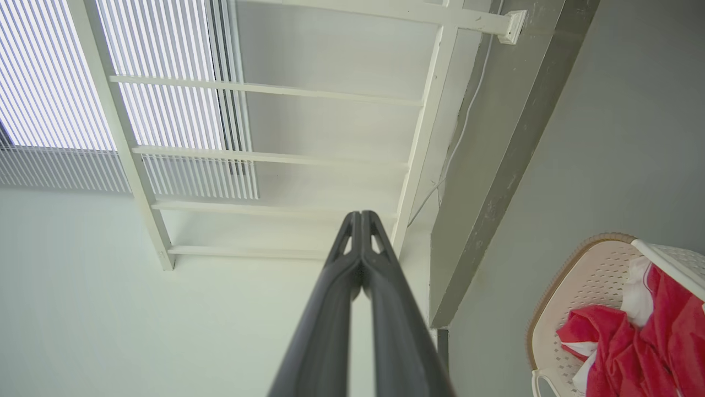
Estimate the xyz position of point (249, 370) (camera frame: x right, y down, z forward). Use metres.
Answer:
(-0.353, 0.607, 0.920)

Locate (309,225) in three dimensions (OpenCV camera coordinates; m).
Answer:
(-0.164, 0.117, 1.060)

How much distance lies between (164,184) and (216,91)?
1.397 feet

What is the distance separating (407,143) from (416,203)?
0.24 m

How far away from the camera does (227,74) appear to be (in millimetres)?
736

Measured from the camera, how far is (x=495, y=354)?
739 millimetres

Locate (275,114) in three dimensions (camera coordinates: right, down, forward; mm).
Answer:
(-270, -286, 954)

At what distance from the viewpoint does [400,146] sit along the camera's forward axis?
1035 mm

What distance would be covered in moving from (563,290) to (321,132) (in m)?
0.83

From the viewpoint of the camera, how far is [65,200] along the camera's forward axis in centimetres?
105.4

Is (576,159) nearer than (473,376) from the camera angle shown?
Yes

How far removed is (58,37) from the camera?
786 millimetres

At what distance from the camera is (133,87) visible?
2.373 feet

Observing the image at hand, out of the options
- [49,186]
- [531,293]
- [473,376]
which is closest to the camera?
[531,293]

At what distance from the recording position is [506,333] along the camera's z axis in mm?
698

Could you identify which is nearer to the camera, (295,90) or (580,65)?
(580,65)

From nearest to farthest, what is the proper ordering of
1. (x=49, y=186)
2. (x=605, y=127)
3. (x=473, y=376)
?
(x=605, y=127)
(x=473, y=376)
(x=49, y=186)

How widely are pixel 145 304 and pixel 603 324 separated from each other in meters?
1.28

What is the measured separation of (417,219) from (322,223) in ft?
1.26

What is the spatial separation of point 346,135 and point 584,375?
34.41 inches

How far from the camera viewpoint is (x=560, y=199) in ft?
1.82

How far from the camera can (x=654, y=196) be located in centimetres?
38.0

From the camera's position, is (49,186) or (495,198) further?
(49,186)
